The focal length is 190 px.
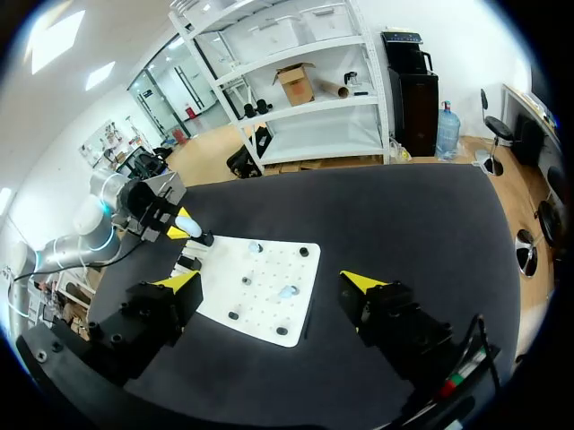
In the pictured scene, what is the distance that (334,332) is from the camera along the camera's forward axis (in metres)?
0.194

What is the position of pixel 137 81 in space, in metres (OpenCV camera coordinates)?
(-3.263, -3.030, 2.789)

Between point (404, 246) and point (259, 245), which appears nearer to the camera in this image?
point (404, 246)

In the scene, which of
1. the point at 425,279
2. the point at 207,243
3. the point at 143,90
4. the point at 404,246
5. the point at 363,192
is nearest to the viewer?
the point at 425,279

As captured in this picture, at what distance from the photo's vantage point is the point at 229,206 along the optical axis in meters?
0.441

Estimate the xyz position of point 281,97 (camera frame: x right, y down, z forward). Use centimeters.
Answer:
(5.1, -104.9, 156.0)

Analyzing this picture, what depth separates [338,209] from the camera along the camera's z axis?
0.319 meters

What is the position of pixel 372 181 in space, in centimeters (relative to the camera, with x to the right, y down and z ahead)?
(18.5, -5.3, 32.8)

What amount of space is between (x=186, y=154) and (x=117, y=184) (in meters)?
3.527

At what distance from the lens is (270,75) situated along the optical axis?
1.417m

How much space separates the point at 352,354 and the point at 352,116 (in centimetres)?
186.3

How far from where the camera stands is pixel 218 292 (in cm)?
29.0

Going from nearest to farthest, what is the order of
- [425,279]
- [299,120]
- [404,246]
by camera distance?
1. [425,279]
2. [404,246]
3. [299,120]

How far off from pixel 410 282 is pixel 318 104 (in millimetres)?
1230

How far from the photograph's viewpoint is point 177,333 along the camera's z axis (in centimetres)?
6.7

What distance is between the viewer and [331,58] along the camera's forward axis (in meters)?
1.157

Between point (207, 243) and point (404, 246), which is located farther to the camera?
point (207, 243)

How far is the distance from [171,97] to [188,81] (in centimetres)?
66.8

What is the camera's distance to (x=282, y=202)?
0.383 metres

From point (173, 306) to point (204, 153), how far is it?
3.299 meters

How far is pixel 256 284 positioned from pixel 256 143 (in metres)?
1.743

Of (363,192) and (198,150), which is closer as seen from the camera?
(363,192)

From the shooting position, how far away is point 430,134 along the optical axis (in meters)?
1.014
